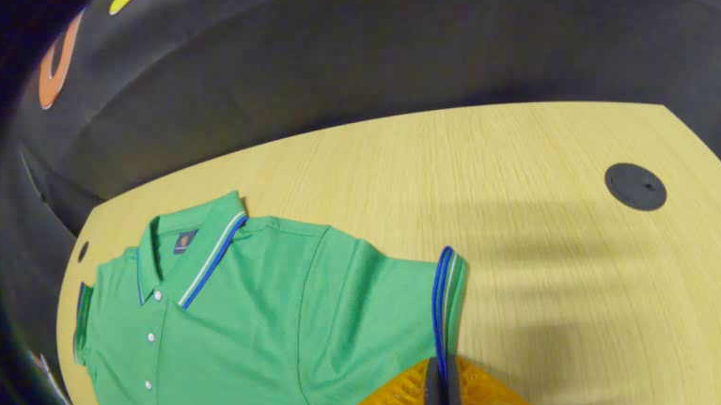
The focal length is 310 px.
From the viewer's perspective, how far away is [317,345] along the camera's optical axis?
15.7 centimetres

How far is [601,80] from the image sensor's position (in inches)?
8.74

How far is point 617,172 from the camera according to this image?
170 millimetres

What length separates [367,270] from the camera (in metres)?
0.18

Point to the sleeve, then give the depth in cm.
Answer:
[451, 297], 15.1 cm

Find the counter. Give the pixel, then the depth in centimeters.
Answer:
(588,278), 12.7 centimeters

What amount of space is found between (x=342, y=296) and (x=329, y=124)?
0.779 ft

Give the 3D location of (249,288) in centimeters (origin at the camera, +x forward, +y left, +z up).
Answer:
(20.3, 8.5, -6.7)

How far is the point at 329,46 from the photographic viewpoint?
0.26 m

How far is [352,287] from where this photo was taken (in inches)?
6.87

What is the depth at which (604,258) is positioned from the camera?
0.13m

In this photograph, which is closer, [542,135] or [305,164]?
[542,135]

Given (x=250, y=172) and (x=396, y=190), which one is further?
(x=250, y=172)

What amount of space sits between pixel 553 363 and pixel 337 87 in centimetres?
32.2

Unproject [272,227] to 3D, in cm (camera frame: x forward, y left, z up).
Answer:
(24.1, 7.4, -2.2)

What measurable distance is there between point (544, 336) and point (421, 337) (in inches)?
2.59

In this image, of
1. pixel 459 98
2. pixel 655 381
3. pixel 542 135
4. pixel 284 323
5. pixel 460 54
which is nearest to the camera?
pixel 655 381

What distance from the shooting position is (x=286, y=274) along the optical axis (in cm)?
19.9

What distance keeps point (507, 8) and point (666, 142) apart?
0.700 ft
